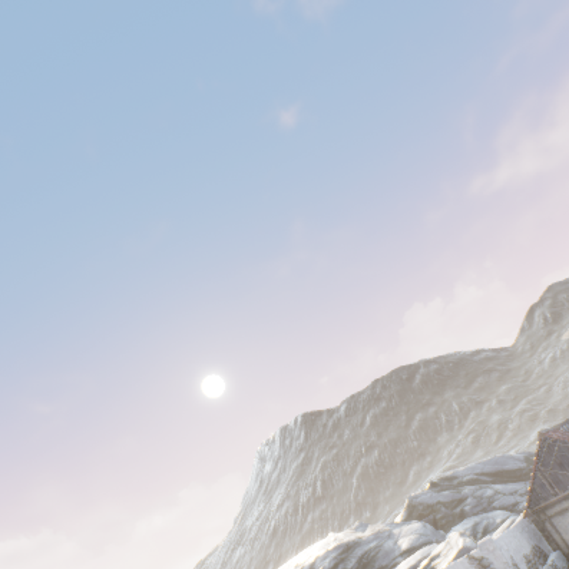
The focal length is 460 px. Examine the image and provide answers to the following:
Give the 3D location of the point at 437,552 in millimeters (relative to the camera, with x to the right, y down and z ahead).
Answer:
(9015, 15941, 24989)

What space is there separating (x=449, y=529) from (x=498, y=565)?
21474 mm

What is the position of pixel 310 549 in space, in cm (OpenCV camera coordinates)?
(215, 2250, 3560)

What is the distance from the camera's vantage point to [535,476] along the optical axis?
72.8 ft

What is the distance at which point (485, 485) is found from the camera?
3886cm

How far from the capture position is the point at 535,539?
69.8 ft

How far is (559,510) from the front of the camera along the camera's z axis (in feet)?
70.4

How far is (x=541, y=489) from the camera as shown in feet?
71.9

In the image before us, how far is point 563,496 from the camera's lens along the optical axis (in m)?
21.5

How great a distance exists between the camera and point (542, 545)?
839 inches

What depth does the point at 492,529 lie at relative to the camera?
30631mm

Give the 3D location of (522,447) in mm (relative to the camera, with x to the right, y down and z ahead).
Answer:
(38356, 27026, 71124)

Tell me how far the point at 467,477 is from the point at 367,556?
14681 mm

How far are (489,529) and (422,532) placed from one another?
4.70 metres

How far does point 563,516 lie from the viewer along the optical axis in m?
21.3
